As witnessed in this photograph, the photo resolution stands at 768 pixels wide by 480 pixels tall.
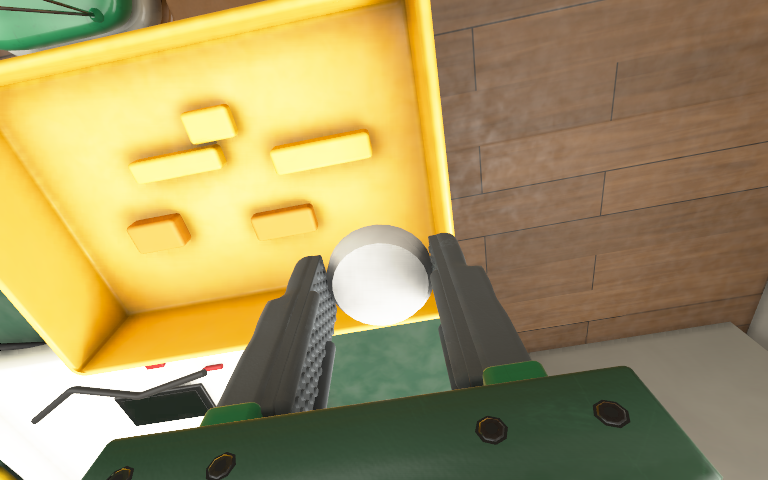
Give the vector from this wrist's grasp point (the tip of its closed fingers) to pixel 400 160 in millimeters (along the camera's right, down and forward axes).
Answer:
(24, -123, 349)

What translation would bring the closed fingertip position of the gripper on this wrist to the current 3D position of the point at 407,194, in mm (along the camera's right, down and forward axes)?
(35, -80, 374)

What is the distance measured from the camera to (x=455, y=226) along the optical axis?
4.621 ft

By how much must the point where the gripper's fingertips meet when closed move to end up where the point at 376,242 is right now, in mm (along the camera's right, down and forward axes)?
(-1, -13, -17)

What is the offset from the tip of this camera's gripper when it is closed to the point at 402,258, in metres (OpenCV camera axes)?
(0.009, -0.007, -0.014)

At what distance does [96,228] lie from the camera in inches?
21.18

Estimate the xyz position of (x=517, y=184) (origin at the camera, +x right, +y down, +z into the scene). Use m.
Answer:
(0.487, -0.202, 1.333)

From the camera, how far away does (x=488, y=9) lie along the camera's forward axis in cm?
106.7

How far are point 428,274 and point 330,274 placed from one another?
0.038 meters

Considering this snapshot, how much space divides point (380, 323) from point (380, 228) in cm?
4.0

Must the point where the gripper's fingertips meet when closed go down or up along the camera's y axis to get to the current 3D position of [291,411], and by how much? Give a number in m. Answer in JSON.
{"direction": "down", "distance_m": 0.028}

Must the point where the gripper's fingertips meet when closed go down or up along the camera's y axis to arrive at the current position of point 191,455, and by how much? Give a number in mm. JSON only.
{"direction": "down", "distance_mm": 22}

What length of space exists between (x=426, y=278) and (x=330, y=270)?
0.038m

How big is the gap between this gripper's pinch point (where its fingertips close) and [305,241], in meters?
0.423

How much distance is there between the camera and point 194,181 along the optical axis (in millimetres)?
508

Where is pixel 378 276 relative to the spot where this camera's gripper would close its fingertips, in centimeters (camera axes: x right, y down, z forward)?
(-0.1, 0.0, -1.2)

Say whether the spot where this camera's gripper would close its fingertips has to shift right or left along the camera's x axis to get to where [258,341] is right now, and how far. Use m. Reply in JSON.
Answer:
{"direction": "left", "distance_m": 0.034}

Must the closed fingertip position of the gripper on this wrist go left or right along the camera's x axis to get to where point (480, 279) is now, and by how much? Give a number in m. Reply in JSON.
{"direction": "right", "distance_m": 0.030}

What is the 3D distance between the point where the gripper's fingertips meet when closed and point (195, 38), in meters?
0.367

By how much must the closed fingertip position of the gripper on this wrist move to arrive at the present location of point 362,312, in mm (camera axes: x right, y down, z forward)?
(-7, 15, -4)
